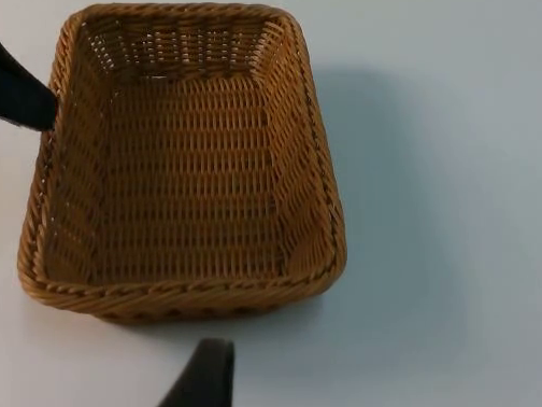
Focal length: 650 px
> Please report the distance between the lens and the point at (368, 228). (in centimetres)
49.2
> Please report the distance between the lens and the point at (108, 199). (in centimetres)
49.1
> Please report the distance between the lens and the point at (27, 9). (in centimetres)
65.5
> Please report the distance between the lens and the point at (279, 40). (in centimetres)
54.5
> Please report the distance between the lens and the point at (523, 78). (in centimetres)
61.6
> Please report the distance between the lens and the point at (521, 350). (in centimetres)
43.0
